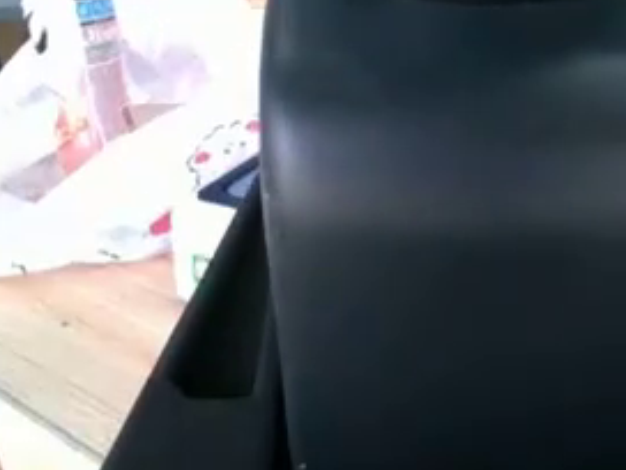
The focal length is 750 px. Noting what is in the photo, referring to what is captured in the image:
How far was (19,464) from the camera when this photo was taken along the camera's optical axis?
0.388 meters

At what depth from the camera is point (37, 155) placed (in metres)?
0.666

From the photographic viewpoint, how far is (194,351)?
90 millimetres

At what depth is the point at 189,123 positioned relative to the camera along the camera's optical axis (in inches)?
20.00

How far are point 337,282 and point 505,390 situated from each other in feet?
0.063

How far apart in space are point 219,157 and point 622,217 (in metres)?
0.472

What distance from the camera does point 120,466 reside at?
76 mm

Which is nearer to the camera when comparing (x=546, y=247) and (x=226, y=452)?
(x=546, y=247)

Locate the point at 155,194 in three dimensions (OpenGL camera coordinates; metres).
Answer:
(-0.099, 0.026, -0.494)

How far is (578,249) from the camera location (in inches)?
2.15

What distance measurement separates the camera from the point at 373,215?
0.054m

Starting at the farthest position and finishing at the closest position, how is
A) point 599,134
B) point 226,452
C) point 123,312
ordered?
point 123,312 > point 226,452 > point 599,134

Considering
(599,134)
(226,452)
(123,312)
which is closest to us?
(599,134)

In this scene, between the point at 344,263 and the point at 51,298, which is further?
the point at 51,298

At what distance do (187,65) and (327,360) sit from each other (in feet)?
2.087

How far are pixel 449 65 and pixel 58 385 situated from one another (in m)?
0.364

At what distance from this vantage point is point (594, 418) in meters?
0.067

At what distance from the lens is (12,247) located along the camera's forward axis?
47.6 centimetres

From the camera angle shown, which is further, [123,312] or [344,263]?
[123,312]

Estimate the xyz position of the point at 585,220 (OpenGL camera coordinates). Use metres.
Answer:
(0.020, 0.001, -0.053)

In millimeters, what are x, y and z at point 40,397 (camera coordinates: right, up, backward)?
(-128, -77, -376)

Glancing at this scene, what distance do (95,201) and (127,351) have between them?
0.125 metres
